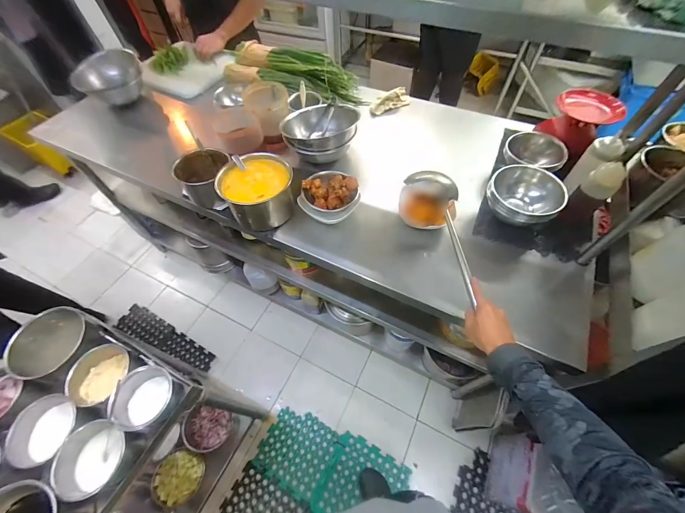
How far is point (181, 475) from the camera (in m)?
0.976
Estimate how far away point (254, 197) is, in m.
0.737
